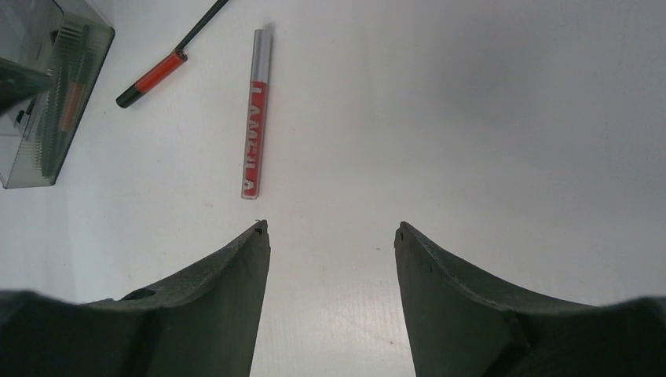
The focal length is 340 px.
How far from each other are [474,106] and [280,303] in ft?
0.67

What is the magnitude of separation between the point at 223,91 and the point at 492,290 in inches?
11.00

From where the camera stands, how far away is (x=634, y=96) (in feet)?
0.54

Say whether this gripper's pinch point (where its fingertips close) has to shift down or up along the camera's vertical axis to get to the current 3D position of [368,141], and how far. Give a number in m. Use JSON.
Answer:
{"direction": "up", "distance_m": 0.049}

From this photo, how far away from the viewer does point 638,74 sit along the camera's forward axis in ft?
0.53

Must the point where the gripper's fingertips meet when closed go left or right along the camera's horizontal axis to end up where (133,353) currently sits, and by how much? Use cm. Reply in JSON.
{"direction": "left", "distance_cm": 3.0}

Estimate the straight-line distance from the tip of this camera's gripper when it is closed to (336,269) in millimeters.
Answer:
108

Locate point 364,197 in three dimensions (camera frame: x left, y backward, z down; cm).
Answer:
(-1.9, -23.5, 0.6)

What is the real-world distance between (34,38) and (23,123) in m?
0.11

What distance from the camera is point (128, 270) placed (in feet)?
1.25

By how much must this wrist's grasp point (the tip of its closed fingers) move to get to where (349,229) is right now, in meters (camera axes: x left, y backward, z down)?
(-0.011, -0.093, 0.012)

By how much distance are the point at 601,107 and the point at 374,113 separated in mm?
124

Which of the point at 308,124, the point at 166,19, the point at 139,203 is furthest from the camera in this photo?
the point at 139,203

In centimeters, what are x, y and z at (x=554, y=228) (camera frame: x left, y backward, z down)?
(-11.8, -18.1, 2.1)

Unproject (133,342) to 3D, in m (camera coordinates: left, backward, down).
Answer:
(0.029, -0.049, 0.022)

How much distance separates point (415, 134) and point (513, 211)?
7.3cm

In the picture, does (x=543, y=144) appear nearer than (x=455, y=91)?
Yes

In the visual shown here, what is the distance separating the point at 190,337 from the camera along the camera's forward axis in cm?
6.6

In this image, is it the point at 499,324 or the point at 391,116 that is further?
the point at 391,116

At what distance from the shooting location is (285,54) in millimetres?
262

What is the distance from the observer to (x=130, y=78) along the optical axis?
0.36 metres

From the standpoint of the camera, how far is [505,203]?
0.632 ft

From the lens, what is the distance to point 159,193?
1.136ft

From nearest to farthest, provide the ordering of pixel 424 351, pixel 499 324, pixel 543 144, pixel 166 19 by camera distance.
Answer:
pixel 499 324
pixel 424 351
pixel 543 144
pixel 166 19

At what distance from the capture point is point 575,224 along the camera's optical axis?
0.18 m
